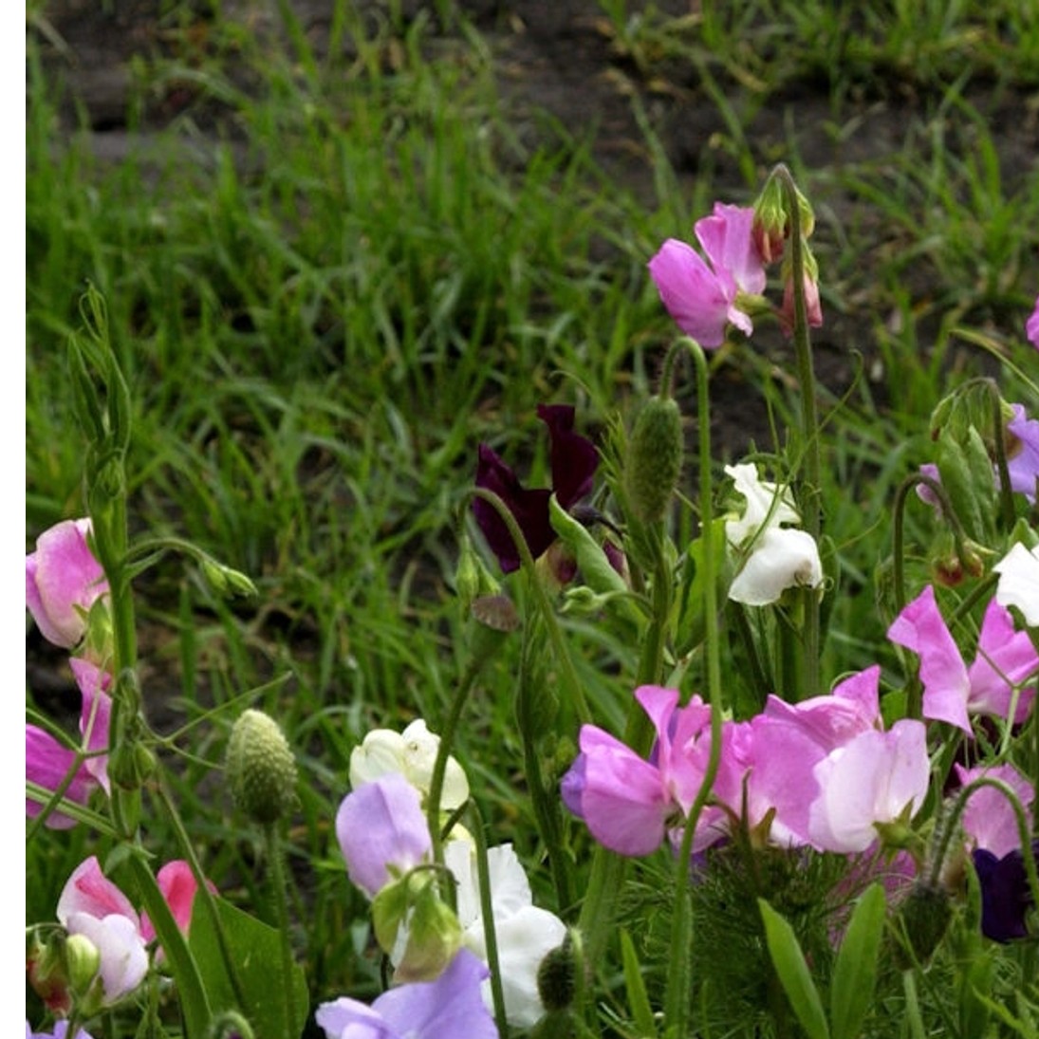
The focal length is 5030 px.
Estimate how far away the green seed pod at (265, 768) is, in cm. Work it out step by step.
Endpoints: (260, 710), (260, 826)
Physical size: about 2.9 cm
Size in pixels = 826 - 710 = 116 px
Distance = focal length * physical size / size in pixels = 5030 * 2.9 / 116 = 125.8 cm
